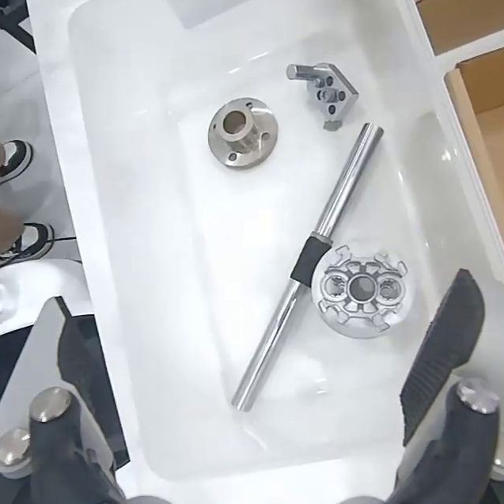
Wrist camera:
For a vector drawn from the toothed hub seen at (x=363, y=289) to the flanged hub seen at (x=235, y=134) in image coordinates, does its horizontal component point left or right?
left

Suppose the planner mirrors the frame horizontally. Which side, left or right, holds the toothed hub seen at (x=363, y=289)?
left

